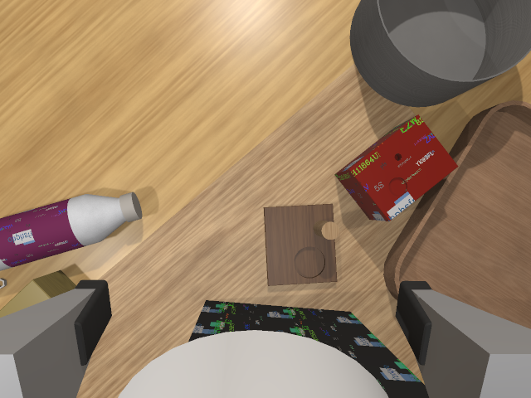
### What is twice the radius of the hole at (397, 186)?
0.019 metres

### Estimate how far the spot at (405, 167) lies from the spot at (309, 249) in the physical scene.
0.138 metres

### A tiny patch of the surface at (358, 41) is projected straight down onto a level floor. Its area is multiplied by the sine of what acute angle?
1°

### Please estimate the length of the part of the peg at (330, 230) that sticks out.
0.053 metres

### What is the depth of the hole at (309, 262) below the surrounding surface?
0.005 metres

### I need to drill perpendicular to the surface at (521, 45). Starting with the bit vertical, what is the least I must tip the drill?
90°

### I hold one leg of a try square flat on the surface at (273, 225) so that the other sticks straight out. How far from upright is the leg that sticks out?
0°

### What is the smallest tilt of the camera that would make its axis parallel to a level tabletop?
87°

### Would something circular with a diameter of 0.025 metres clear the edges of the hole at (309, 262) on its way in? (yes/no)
yes

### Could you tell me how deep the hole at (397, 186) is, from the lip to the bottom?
0.003 metres

